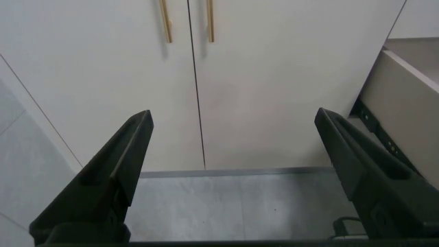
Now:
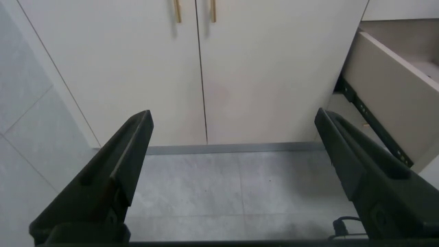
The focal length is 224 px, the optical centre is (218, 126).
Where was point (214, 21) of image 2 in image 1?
[212, 41]
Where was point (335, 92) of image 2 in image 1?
[352, 114]
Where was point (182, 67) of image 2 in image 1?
[174, 90]
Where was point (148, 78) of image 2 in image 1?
[136, 102]
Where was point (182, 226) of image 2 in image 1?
out of view
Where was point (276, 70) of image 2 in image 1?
[284, 93]
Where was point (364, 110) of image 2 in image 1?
[389, 143]
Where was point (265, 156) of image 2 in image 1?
[269, 180]
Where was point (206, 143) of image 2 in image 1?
[204, 167]
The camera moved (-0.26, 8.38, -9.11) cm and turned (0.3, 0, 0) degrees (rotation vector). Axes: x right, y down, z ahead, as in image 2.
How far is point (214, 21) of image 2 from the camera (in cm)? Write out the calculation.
Match in image 1: (212, 41)
Lens distortion: small
Without the rotation = (212, 41) rotated by (-0.3, 0, 0) degrees = (212, 42)
Parallax in y = 42 - 21 = 21 px
Pixels from centre = 42 - 126 = -84 px
Depth = (focal length * move down - pixels from centre * move ahead) / parallax = (224 * 8.38 - (-84) * (-9.11)) / 21 = (1877.12 - 765.24) / 21 = 1111.88 / 21 = 52.9 cm
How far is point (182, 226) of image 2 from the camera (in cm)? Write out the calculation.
Match in image 1: out of view, so can't triangulate
Depth by eye ~ 74.3 cm
